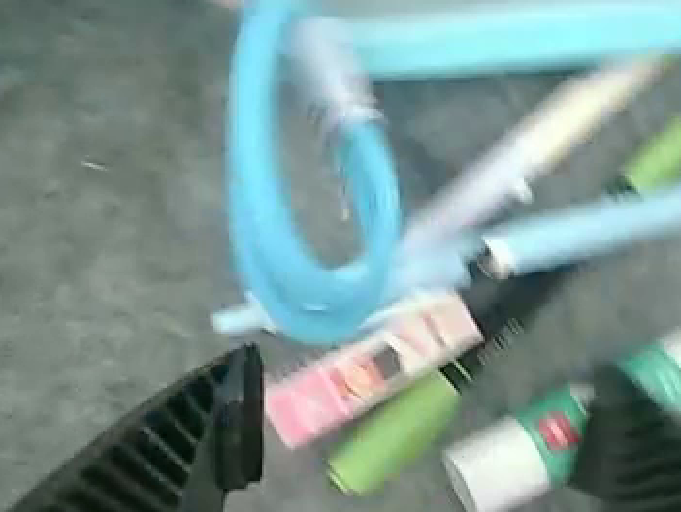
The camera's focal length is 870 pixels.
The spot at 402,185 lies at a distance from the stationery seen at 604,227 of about 55 mm.
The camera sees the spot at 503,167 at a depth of 235 mm.
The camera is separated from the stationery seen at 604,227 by 234 mm.
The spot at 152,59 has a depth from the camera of 224 mm.
